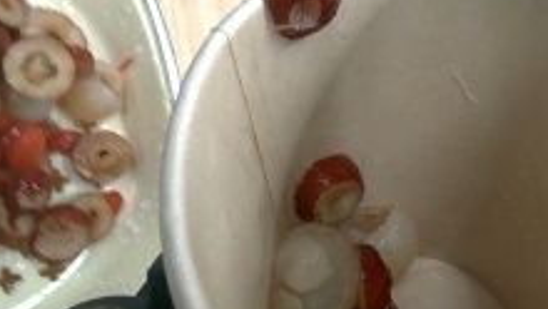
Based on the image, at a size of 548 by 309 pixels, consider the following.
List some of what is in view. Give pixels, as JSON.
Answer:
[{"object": "paper cup", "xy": [539, 130]}]

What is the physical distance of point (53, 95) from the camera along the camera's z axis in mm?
169

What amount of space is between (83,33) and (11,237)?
0.242 feet

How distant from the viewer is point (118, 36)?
19.8 centimetres

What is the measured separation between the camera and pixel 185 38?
14.52 inches

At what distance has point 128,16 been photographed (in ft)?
0.64

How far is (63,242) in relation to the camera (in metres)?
0.17

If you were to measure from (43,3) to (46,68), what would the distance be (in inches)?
1.50

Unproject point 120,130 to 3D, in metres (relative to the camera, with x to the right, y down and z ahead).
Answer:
(-0.052, -0.008, 0.200)

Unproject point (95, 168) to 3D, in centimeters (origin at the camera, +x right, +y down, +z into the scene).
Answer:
(-5.6, 0.5, 18.6)

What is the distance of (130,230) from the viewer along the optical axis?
0.19 meters

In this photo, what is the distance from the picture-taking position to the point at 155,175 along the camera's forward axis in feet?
0.63

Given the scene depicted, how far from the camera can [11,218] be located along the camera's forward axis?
165mm
